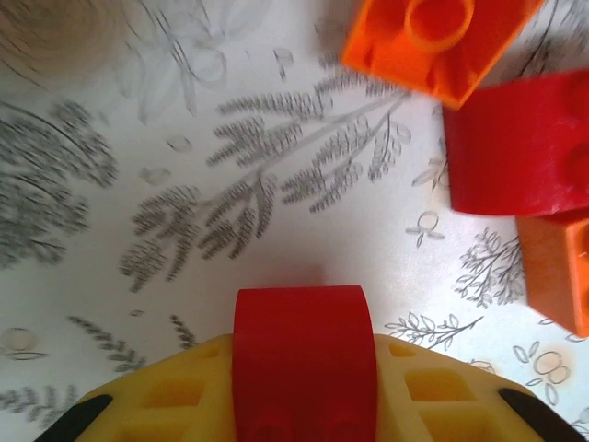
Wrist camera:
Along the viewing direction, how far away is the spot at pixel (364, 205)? Approx. 10.0 cm.
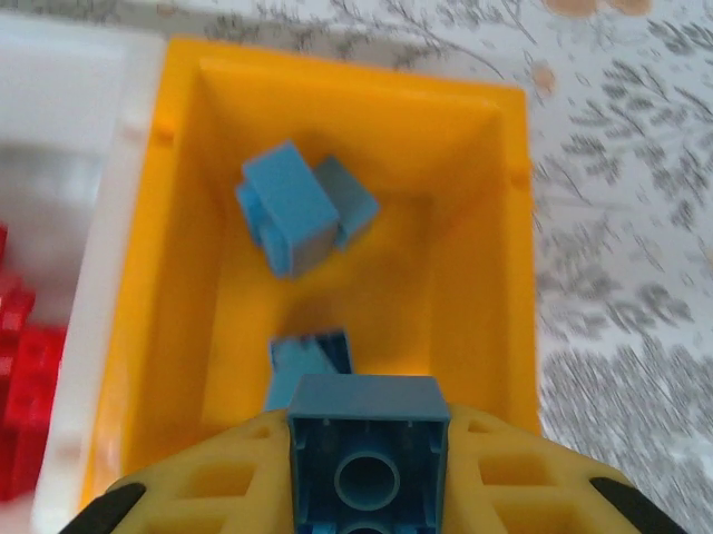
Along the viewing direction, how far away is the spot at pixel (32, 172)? Approx. 19.6 cm.
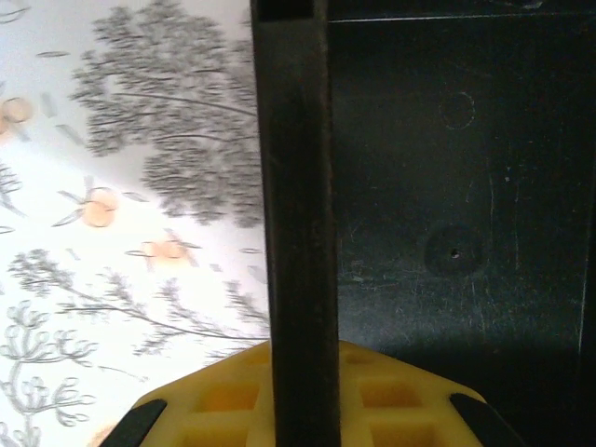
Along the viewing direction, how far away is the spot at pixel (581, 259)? Approx. 12.7 cm.
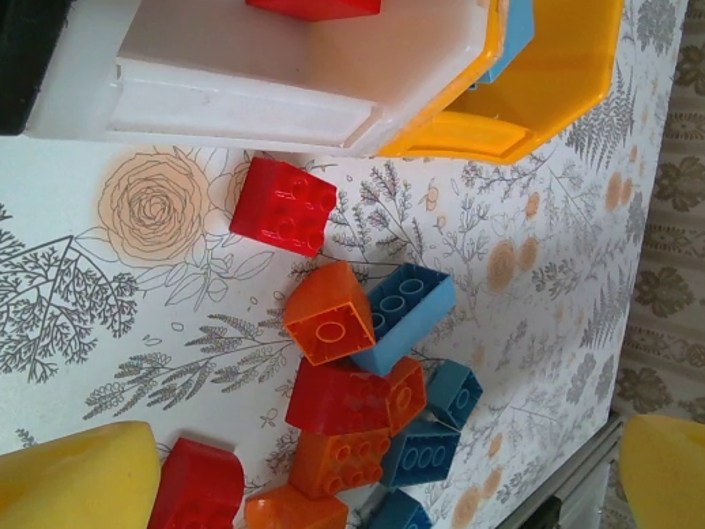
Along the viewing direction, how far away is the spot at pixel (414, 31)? Approx. 18.2 cm.
